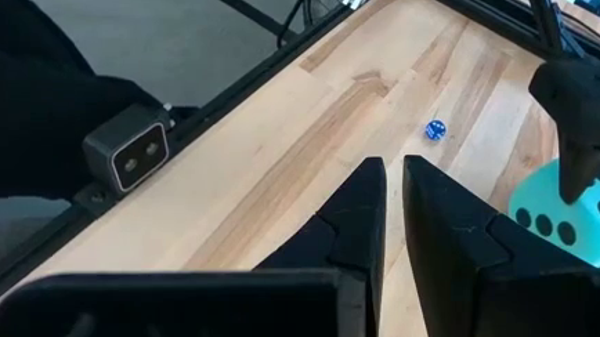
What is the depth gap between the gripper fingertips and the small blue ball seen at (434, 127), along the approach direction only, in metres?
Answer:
0.303 metres more.
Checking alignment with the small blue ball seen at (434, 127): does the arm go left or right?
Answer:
Right, I think.
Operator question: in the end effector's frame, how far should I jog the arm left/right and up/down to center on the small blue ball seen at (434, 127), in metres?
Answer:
Move 0.060 metres to the right and 0.118 metres down.
